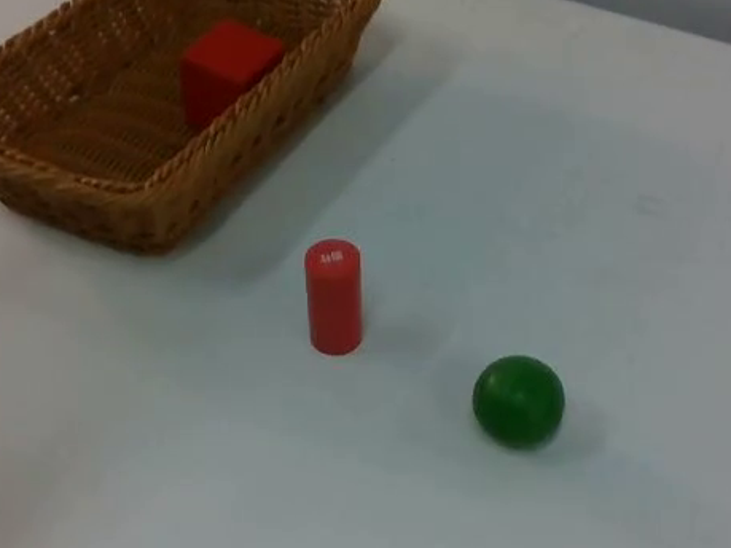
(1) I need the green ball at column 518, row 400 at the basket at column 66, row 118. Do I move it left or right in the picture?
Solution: left
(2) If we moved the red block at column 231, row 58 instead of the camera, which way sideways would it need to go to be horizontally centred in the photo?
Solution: right
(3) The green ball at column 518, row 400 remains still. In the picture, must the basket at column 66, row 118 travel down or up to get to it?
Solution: down
